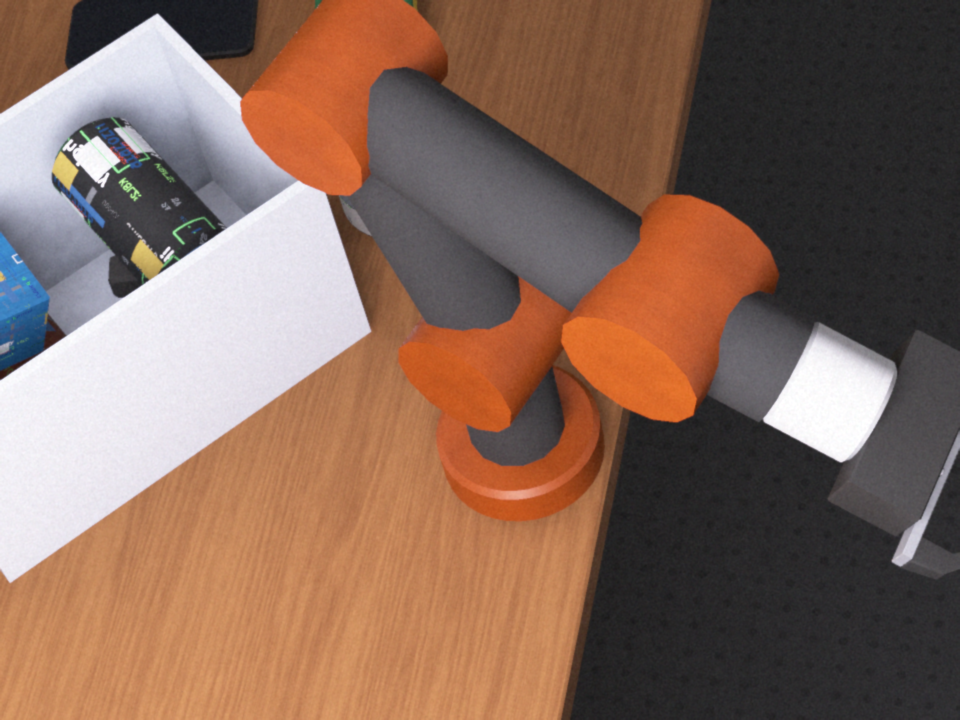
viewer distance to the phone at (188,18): 1.9 metres.
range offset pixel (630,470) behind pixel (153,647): 0.8 metres.
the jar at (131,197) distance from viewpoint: 1.6 metres.
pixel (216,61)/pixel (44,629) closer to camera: Pixel (44,629).
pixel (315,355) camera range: 1.7 metres.
